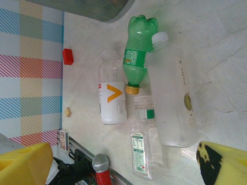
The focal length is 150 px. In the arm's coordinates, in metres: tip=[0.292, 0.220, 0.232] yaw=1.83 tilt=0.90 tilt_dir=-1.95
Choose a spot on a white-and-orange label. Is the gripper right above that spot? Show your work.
White-and-orange label: at (112, 100)
Where the gripper would land: (219, 115)
Offset right in the picture ≈ -0.205 m
Offset up in the picture ≈ 0.025 m
Picture right, in the arm's axes = (cos(yaw), sin(yaw)) = (cos(1.83), sin(1.83)) = (-0.256, 0.967)
Picture up, in the arm's axes = (-sin(yaw), cos(yaw)) = (-0.967, -0.256)
Move = offset right * picture right + offset up * picture up = -0.205 * (-0.256, 0.967) + 0.025 * (-0.967, -0.256) = (0.028, -0.205) m
New position = tip + move = (0.292, 0.220) + (0.028, -0.205) = (0.320, 0.015) m
Distance to move = sqrt(0.028^2 + (-0.205)^2) = 0.207 m
Lined up (within 0.02 m)? 0.207 >= 0.02, so no
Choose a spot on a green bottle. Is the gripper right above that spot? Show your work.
Green bottle: at (137, 50)
Where the gripper would land: (219, 115)
Offset right in the picture ≈ -0.123 m
Offset up in the picture ≈ 0.125 m
Picture right, in the arm's axes = (cos(yaw), sin(yaw)) = (cos(1.83), sin(1.83)) = (-0.256, 0.967)
Picture up, in the arm's axes = (-sin(yaw), cos(yaw)) = (-0.967, -0.256)
Move = offset right * picture right + offset up * picture up = -0.123 * (-0.256, 0.967) + 0.125 * (-0.967, -0.256) = (-0.089, -0.151) m
New position = tip + move = (0.292, 0.220) + (-0.089, -0.151) = (0.203, 0.069) m
Distance to move = sqrt((-0.089)^2 + (-0.151)^2) = 0.175 m
Lined up (within 0.02 m)? 0.175 >= 0.02, so no
